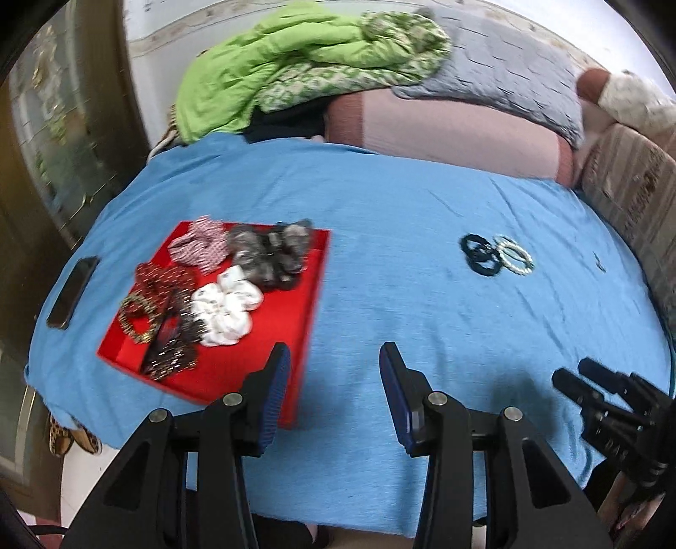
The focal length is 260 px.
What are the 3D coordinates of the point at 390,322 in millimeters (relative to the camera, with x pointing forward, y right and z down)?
(275, 59, 43)

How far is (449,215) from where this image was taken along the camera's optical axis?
417 millimetres

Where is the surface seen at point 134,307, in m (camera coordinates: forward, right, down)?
(0.226, -0.227, 0.029)

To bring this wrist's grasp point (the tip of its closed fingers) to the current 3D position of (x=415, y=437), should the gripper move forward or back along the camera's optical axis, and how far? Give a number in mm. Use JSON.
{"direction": "back", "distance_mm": 65}

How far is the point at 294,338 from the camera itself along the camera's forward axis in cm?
25.7

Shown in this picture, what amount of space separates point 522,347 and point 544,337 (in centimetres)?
4.7

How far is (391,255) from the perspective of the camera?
0.347m

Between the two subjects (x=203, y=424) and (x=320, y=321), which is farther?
(x=320, y=321)

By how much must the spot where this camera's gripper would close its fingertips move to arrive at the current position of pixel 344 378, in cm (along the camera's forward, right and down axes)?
(10.2, 0.8, 5.6)

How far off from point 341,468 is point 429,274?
0.250 m

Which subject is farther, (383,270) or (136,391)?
(383,270)

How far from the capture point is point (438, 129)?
553 millimetres

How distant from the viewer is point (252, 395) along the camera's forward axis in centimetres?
7.9

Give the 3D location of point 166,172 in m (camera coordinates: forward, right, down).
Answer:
(0.520, -0.438, -0.281)

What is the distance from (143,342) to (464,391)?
0.353 metres

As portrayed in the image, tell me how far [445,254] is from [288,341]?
0.813 feet

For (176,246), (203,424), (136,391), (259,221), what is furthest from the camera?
(259,221)

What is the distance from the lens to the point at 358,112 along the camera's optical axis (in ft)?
1.862

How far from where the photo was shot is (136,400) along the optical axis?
0.651ft

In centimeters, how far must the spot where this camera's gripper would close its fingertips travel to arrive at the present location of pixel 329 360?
12.3

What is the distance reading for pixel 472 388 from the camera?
0.219 meters

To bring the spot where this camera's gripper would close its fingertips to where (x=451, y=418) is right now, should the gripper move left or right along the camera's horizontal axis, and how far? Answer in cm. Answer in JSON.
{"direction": "right", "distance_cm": 3.5}

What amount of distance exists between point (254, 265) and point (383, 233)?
0.653ft

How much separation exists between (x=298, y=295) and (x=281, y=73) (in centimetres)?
66.8

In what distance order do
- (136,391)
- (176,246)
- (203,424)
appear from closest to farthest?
(203,424)
(136,391)
(176,246)

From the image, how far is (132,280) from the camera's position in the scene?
0.990 ft

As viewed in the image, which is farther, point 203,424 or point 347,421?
point 347,421
